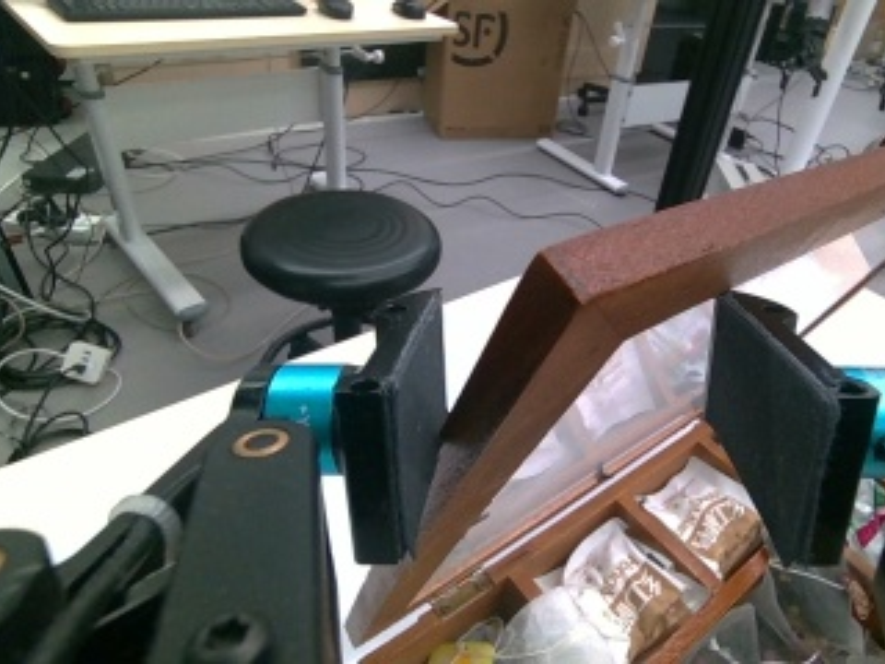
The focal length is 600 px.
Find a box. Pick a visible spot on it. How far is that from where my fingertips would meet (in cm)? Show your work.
Where the fingertips would meet: pixel (577, 371), depth: about 11.4 cm
Box: pixel (493, 67), depth: about 235.4 cm
Forward = object depth - fingertip depth = 235.4 - 11.4 = 224.0 cm
Right of the fingertips: about -13.7 cm
Down from the fingertips: about -104.7 cm
Total distance = sqrt(forward^2 + right^2 + down^2) = sqrt(224.0^2 + (-13.7)^2 + (-104.7)^2) = 247.6 cm
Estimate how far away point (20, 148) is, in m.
1.976
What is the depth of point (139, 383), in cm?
125.2
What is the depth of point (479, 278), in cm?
169.8
